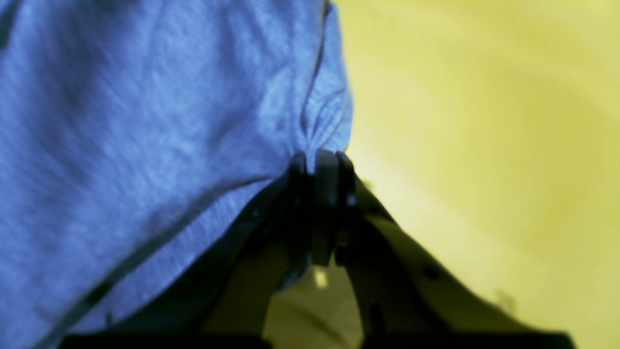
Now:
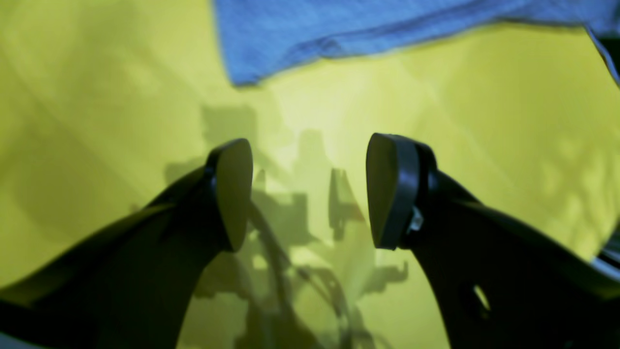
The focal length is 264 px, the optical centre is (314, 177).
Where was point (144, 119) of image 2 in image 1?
out of view
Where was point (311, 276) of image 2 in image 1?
out of view
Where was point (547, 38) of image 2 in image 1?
out of view
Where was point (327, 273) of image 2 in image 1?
out of view
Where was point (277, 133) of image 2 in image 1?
out of view
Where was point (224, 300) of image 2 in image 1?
out of view
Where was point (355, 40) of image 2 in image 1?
out of view
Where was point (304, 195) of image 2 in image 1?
out of view
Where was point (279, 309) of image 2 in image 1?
out of view
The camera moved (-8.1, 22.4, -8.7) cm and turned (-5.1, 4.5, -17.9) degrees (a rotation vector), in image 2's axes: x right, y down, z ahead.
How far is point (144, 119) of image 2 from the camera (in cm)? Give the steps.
In image 1: out of view, so can't triangulate
Depth ≈ 20.5 cm
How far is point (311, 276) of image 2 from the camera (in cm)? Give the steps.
In image 1: out of view, so can't triangulate
Depth ≈ 21.3 cm
